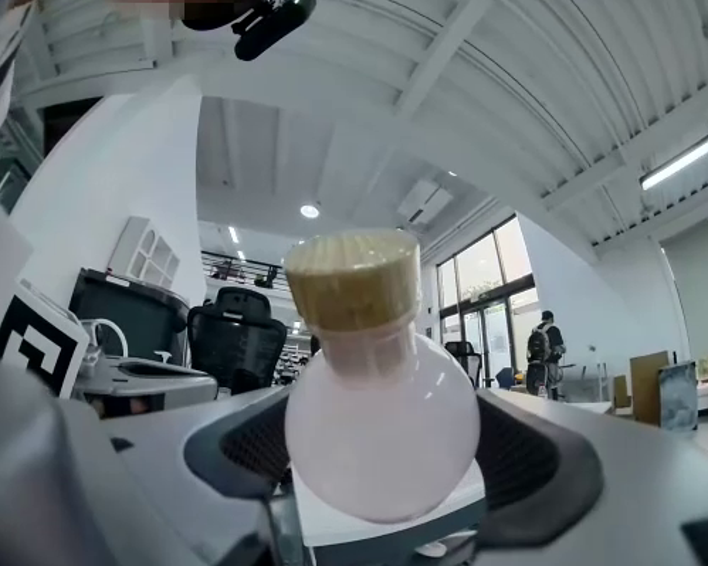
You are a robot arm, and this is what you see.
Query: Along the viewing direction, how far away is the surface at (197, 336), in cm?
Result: 97.5
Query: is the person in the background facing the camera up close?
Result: No, they're far off.
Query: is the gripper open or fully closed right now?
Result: It's at least partly open, with the two dark fingers apart on either side of the round item.
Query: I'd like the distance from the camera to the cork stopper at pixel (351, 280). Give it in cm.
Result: 6.1
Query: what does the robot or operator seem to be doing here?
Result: It looks like they're grasping or handling a round, pale pink container with a tan top.
